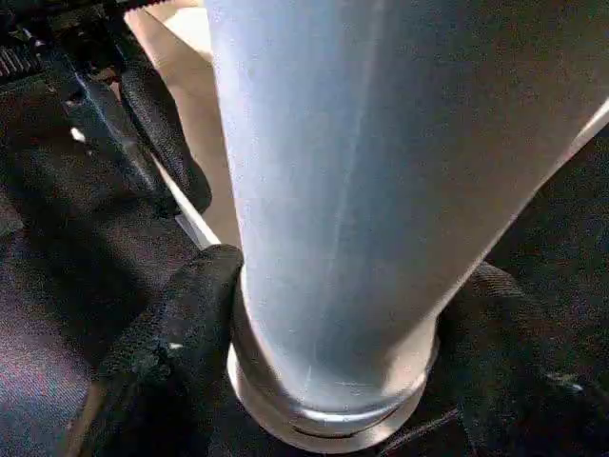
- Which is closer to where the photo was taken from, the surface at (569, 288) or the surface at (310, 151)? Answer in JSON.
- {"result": "surface at (310, 151)"}
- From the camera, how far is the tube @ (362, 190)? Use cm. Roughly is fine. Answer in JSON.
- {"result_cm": 5}
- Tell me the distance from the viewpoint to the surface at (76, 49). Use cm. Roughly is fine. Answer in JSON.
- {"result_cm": 18}
